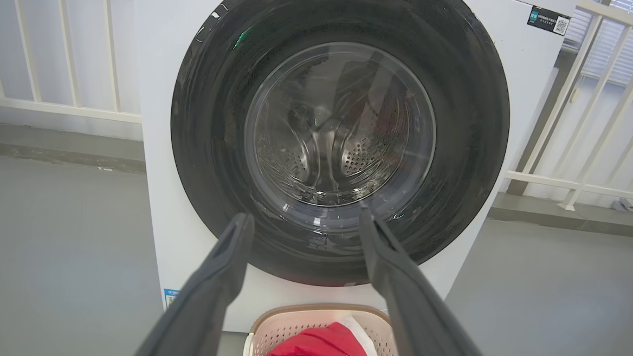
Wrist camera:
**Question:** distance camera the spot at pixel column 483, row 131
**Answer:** approx. 359 millimeters

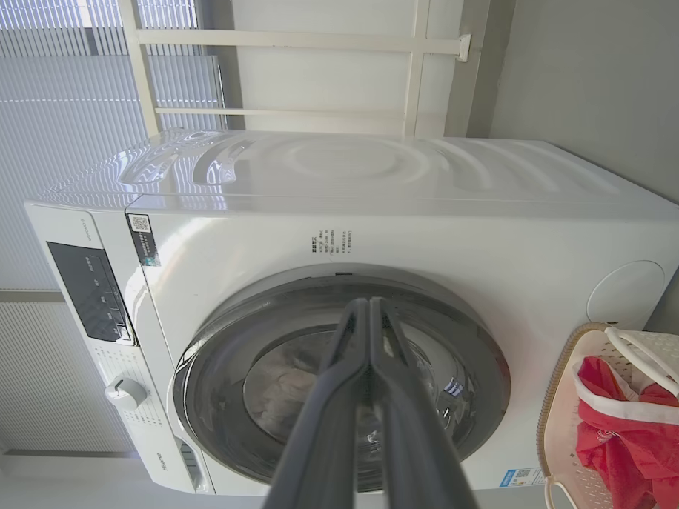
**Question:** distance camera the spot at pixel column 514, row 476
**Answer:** approx. 647 millimeters

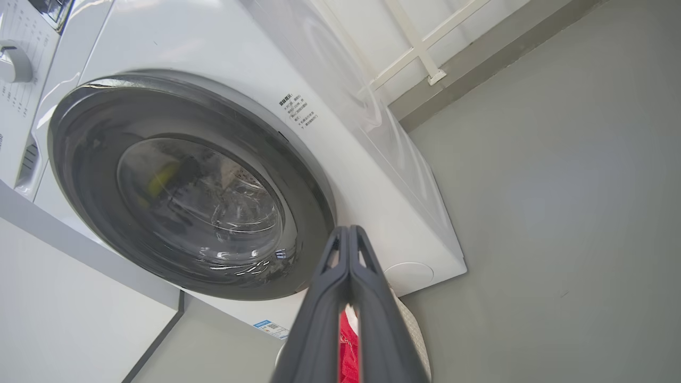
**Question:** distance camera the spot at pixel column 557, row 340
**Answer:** approx. 350 millimeters

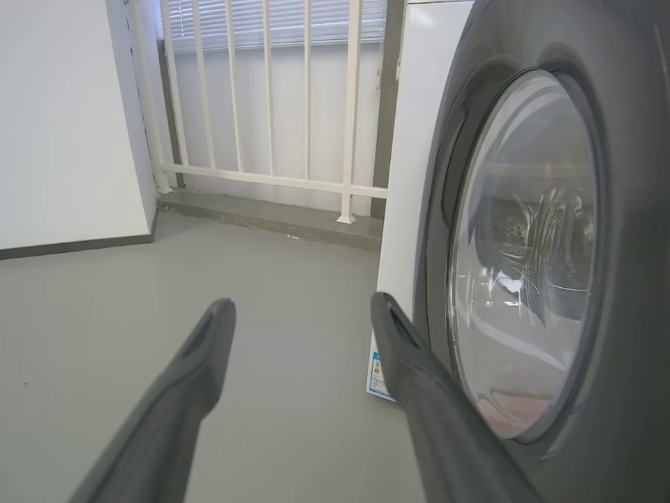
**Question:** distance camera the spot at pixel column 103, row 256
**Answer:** approx. 1059 millimeters

